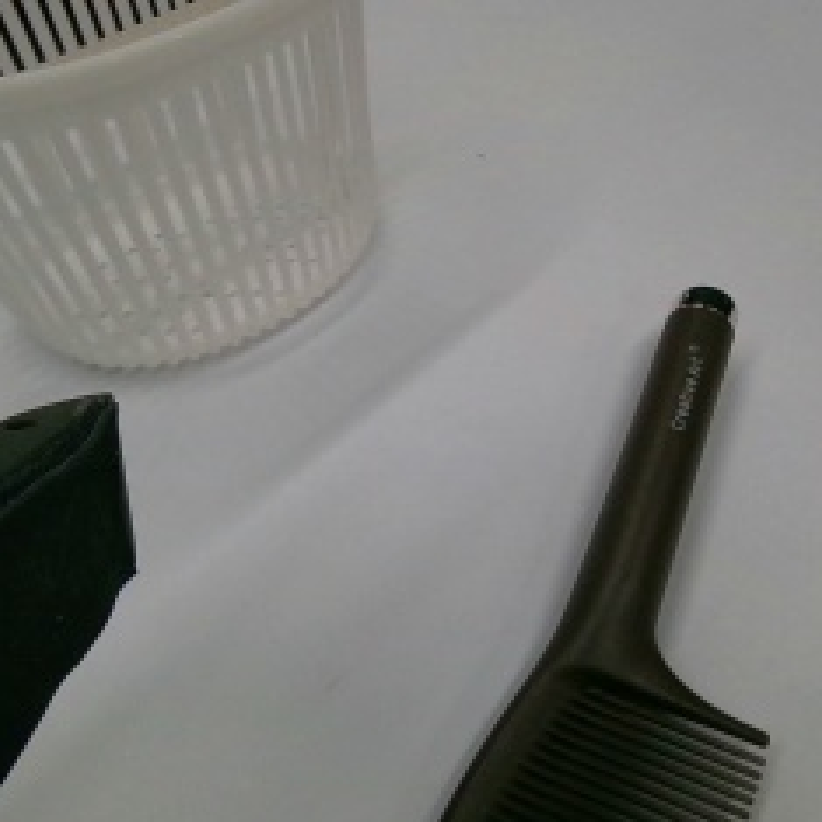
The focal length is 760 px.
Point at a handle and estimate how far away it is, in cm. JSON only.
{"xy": [610, 617], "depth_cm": 15.7}
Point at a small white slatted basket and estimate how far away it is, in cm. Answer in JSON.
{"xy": [131, 134], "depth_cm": 17.1}
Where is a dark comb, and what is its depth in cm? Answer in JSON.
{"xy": [613, 760], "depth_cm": 14.3}
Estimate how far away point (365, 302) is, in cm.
24.7
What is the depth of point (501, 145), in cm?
30.8
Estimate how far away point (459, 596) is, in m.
0.176
